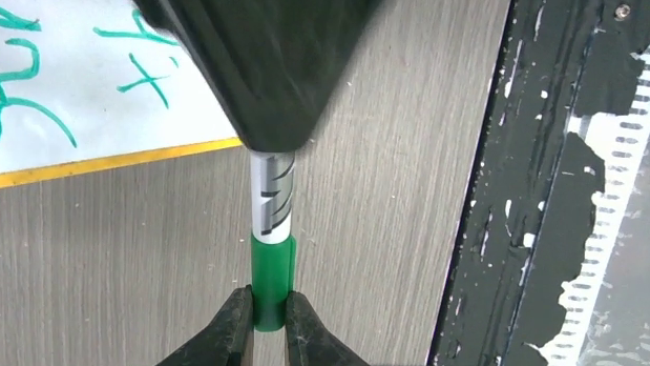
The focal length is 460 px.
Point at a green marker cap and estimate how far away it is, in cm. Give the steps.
Location: (272, 255)
Opposite edges: (252, 283), (293, 283)
Apparent size = 293 − 252 = 41 px
Actual size ≈ 1.2 cm
Distance = focal length × actual size ÷ apparent size = 460 × 1.2 ÷ 41 = 13.5 cm
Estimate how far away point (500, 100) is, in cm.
34.5
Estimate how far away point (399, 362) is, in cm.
39.8
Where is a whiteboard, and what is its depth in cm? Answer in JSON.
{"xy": [37, 81], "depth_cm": 20.3}
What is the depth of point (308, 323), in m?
0.11
